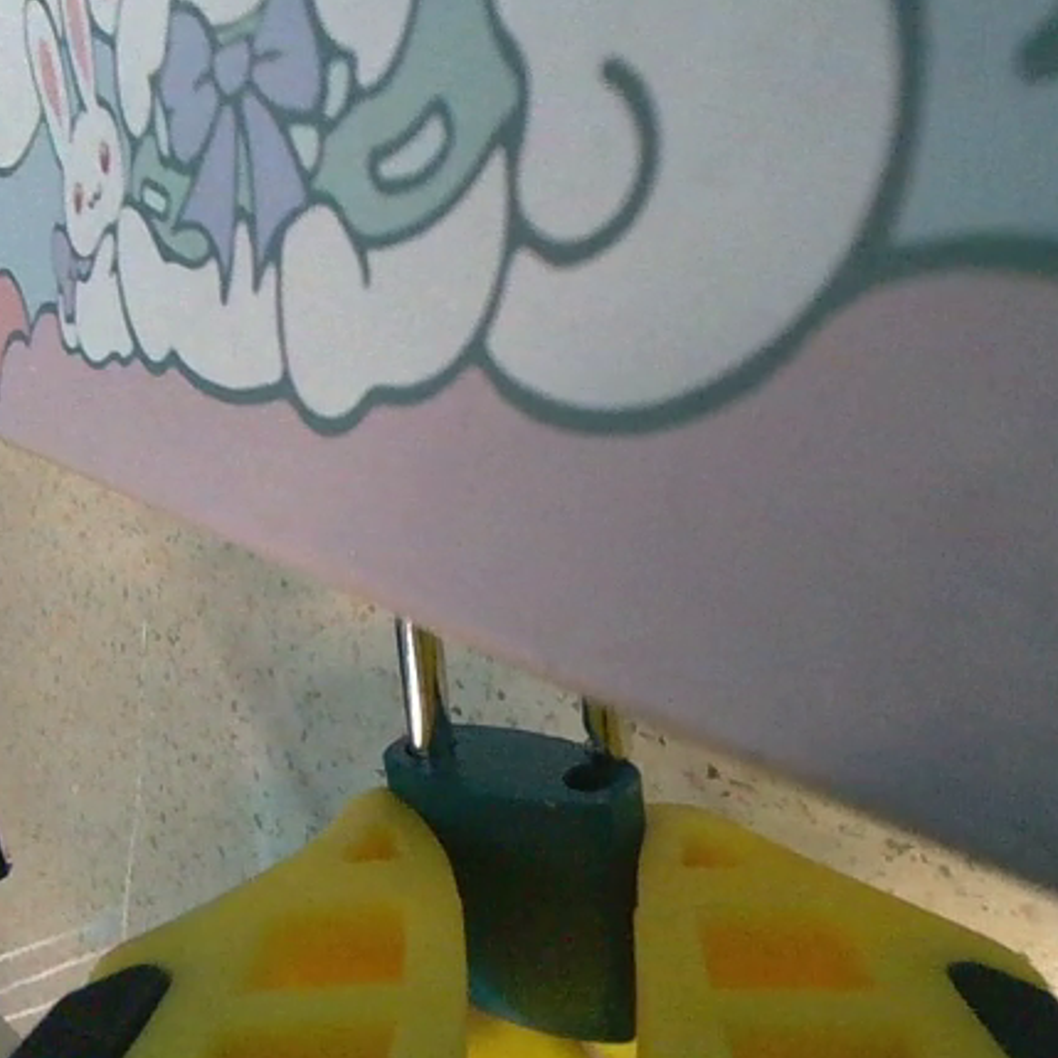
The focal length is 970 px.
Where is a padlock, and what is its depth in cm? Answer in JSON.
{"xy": [538, 815], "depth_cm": 8.0}
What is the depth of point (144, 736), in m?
0.292
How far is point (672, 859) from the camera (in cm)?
7.8
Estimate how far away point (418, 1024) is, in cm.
5.7
